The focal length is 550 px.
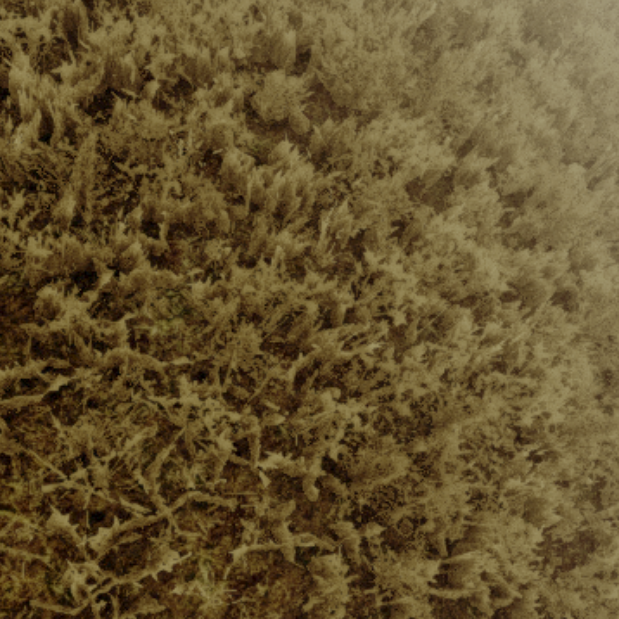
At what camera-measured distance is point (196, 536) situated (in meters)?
3.18

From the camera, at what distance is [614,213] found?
5120 mm

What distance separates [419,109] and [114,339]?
10.7ft

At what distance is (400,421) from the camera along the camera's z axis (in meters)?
3.91

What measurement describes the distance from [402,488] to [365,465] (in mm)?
348

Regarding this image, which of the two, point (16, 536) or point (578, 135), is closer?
point (16, 536)

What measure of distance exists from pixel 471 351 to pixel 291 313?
1.30m

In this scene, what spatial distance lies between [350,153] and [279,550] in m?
3.00

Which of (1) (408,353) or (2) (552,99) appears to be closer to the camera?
(1) (408,353)

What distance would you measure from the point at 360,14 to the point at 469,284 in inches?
101

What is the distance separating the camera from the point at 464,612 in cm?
349

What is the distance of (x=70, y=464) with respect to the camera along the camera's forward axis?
3139mm

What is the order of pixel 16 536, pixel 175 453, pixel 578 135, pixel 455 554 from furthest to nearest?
pixel 578 135 > pixel 455 554 > pixel 175 453 > pixel 16 536

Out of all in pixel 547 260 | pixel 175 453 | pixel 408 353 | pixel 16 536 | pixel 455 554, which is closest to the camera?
pixel 16 536

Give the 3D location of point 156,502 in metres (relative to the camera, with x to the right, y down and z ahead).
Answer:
(-0.79, 1.03, 2.95)

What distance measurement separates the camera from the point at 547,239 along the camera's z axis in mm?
5000

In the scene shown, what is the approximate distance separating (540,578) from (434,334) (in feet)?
6.42

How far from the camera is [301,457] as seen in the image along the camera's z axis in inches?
127

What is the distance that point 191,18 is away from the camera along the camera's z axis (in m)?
3.96

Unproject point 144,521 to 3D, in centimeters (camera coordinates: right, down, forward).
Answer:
(-85, 112, 293)

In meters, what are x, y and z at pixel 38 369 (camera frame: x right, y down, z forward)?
(-1.47, 0.35, 3.24)

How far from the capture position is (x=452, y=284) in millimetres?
4353

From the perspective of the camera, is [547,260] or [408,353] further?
[547,260]
